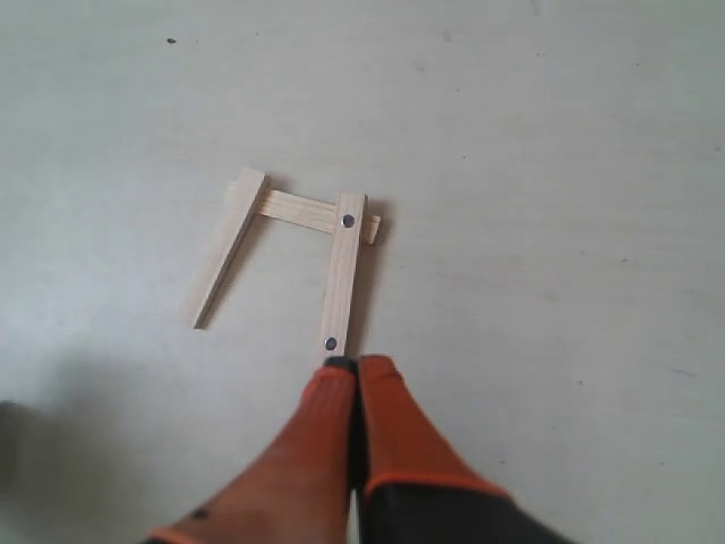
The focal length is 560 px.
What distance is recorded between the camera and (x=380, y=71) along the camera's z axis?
1.242 feet

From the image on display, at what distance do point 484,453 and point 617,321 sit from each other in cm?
10.1

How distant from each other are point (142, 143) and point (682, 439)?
39.1 centimetres

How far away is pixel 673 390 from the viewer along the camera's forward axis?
0.287 meters

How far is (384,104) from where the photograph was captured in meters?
0.371

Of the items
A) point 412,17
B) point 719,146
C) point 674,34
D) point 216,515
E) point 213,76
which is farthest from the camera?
point 213,76

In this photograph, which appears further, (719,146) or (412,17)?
(412,17)

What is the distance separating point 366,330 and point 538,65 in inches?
7.69

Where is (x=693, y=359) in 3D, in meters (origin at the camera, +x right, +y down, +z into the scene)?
(0.170, 0.057, 0.288)

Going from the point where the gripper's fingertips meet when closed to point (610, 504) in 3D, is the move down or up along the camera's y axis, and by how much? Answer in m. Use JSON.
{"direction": "down", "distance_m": 0.097}

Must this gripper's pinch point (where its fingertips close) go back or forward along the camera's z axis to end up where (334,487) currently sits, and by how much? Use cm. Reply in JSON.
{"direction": "back", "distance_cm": 5.0}

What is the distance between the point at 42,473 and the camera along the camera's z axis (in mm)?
375

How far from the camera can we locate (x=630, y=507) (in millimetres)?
280

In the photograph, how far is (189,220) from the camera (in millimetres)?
390

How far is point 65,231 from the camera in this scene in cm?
41.7

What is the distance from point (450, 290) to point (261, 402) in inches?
5.32

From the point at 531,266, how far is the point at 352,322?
111mm

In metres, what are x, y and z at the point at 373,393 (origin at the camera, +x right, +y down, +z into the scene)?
(0.002, 0.025, 0.097)

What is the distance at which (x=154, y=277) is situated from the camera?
387 mm

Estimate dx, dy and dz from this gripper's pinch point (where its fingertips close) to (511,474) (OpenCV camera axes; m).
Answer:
(0.080, 0.088, 0.178)

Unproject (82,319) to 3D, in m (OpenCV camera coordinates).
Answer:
(-0.196, 0.050, 0.395)

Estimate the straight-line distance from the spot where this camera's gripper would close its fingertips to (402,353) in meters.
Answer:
0.213

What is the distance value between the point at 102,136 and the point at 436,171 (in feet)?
0.853

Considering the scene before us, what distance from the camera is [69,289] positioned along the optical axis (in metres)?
0.404

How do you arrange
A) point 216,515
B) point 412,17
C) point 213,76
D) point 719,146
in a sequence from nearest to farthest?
1. point 216,515
2. point 719,146
3. point 412,17
4. point 213,76

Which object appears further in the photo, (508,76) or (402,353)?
(508,76)

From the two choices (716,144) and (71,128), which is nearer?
(716,144)
